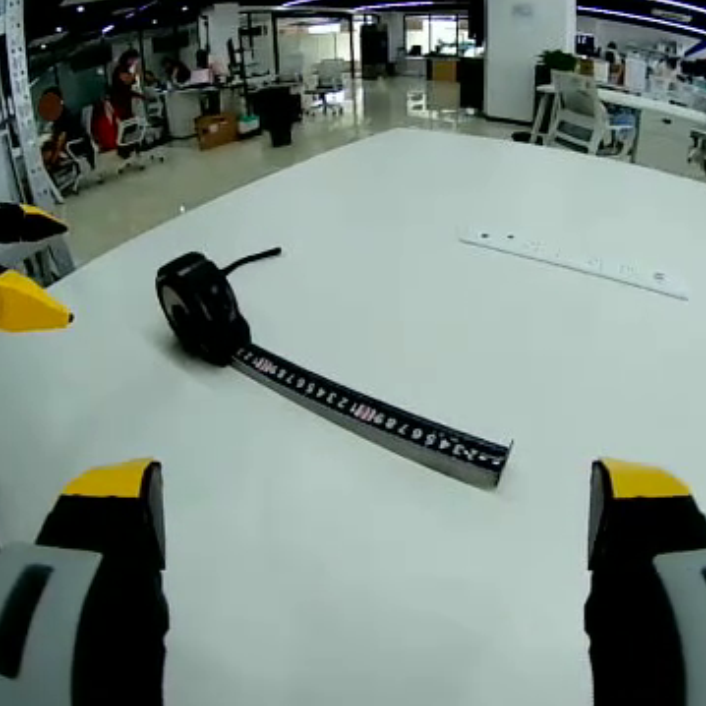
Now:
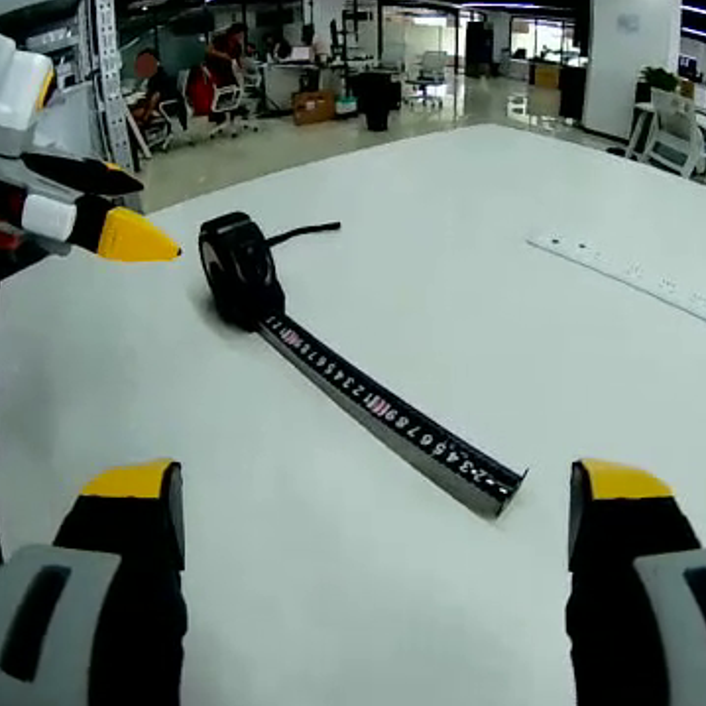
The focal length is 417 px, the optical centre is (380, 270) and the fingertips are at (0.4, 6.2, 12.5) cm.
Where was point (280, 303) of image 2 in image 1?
[246, 335]
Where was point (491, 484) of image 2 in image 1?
[484, 459]
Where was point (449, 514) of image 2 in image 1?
[451, 492]
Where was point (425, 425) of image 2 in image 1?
[413, 422]
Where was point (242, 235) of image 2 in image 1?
[203, 274]
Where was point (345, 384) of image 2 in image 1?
[328, 399]
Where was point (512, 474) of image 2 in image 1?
[499, 447]
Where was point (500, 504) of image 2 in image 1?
[497, 474]
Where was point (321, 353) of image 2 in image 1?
[299, 375]
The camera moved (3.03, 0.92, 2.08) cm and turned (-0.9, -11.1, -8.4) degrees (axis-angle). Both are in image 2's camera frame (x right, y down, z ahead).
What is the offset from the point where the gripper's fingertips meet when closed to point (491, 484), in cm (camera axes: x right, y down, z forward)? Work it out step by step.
In image 1: (484, 459)
Lens distortion: too large to triangulate
Estimated depth ≈ 19.7 cm
Right of the camera ≈ 5.9 cm
Down from the camera ≈ 11.5 cm
From the fingertips = (right, down, depth) - fingertips = (5.9, 11.5, 19.7) - (0.4, 6.2, 12.5) = (5.5, 5.3, 7.2) cm
If I closed now, would that point be between the fingertips? no
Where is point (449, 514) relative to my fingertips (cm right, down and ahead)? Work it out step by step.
In image 1: (451, 492)
Lens distortion: large, but it has little effect on this depth
Corrected for the turn = (451, 492) rotated by (0.9, 11.1, 8.4) degrees = (502, 508)
Shift in x = 502 - 449 = 53 px
Pixels from centre = 502 - 380 = 122 px
Depth = (focal length * move right - pixels from centre * move ahead) / shift = (417 * 3.03 - 122 * 2.08) / 53 = (1263.51 - 253.76) / 53 = 1009.75 / 53 = 19.1 cm
Right of the camera ≈ 3.6 cm
Down from the camera ≈ 12.9 cm
From the fingertips = (right, down, depth) - fingertips = (3.6, 12.9, 19.1) - (0.4, 6.2, 12.5) = (3.2, 6.7, 6.6) cm
If I closed now, would that point be between the fingertips? no
